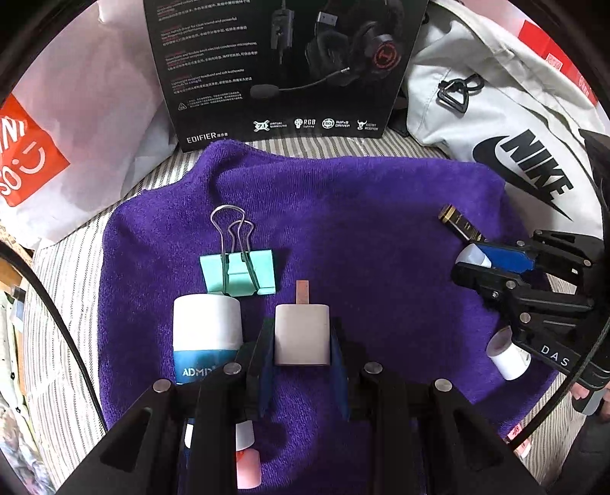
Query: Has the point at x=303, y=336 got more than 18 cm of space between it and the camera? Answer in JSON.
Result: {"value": false}
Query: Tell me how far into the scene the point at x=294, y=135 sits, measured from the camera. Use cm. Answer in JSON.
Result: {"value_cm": 20.5}
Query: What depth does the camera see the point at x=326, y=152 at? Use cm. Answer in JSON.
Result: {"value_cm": 20.2}
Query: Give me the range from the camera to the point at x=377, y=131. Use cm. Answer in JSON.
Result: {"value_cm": 21.2}
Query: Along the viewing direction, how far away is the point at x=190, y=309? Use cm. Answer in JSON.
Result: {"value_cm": 9.8}
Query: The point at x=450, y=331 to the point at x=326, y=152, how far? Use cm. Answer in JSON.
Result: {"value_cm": 18.4}
